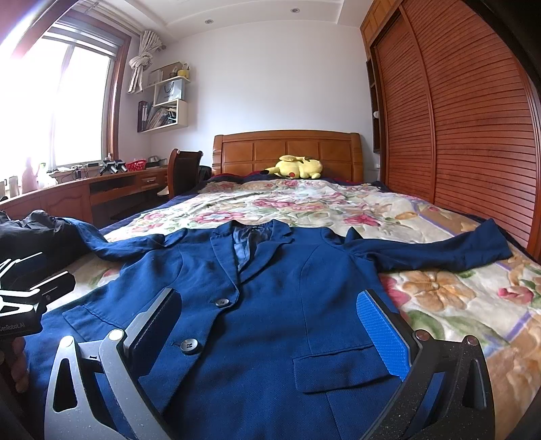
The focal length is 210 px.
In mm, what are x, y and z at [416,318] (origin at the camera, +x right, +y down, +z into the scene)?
(192, 113, 201)

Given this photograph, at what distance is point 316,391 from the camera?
0.389 ft

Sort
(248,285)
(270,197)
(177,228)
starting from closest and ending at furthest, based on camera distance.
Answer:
1. (248,285)
2. (177,228)
3. (270,197)

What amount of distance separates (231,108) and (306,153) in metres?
0.893

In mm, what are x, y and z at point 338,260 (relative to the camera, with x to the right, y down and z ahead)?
(121, 51, 340)

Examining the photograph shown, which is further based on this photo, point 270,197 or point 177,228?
point 270,197

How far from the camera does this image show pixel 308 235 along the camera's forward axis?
0.491 meters

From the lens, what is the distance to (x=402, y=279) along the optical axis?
0.952 feet

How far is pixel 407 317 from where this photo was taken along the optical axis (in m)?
0.205

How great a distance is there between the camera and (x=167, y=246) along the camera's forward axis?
0.424 meters

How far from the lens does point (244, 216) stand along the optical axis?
737 millimetres

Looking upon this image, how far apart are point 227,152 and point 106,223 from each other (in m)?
1.244

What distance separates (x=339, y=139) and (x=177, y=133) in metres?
1.681

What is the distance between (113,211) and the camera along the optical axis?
4.024 feet

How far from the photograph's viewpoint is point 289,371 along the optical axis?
14.3cm

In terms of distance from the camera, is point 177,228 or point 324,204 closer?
point 177,228

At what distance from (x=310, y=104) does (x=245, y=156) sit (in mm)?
823

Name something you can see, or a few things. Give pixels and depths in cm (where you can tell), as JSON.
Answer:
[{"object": "slatted wardrobe", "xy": [456, 118]}, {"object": "bed", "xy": [456, 304]}, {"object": "navy blue blazer", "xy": [270, 304], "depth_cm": 25.3}, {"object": "wooden headboard", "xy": [287, 152], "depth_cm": 179.3}, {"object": "yellow plush toy", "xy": [298, 167], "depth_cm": 161.5}]
